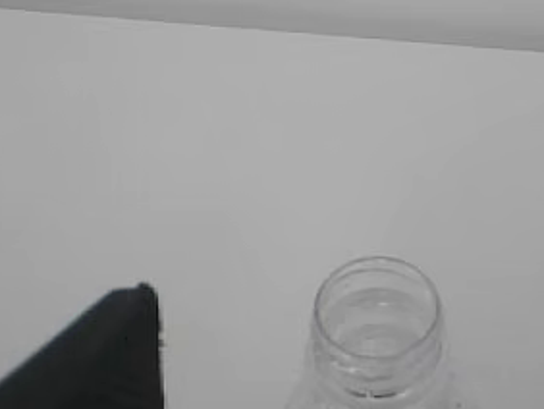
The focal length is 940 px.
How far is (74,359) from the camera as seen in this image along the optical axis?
3.92 inches

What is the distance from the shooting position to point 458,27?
1.836ft

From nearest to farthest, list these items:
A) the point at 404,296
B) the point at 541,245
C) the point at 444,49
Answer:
the point at 404,296 < the point at 541,245 < the point at 444,49

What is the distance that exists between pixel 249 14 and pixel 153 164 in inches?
5.48

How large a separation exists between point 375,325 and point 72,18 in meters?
0.421

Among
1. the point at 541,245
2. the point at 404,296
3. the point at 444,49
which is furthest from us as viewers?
the point at 444,49

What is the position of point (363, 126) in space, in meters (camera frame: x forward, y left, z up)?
(0.503, -0.048, 0.041)

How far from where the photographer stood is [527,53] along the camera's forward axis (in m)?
0.533

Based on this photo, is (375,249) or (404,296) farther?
(375,249)

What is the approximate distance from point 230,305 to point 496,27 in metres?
0.246

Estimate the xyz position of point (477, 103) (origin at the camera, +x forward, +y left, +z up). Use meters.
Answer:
(0.508, -0.112, 0.055)

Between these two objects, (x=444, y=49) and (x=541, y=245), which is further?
(x=444, y=49)

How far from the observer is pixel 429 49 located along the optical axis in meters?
0.543

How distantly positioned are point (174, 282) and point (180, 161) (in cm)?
7.9

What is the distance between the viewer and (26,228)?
1.564 feet

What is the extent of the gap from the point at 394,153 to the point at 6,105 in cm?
21.4

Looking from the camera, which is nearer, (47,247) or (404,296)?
(404,296)

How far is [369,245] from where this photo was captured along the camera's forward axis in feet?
1.470

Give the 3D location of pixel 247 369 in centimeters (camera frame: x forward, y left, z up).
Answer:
(40.9, 0.9, -6.8)

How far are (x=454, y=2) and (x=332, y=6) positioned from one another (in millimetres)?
74

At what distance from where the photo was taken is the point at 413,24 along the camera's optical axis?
1.851 feet

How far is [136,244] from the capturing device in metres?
0.463

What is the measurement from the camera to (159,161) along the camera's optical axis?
0.500 metres
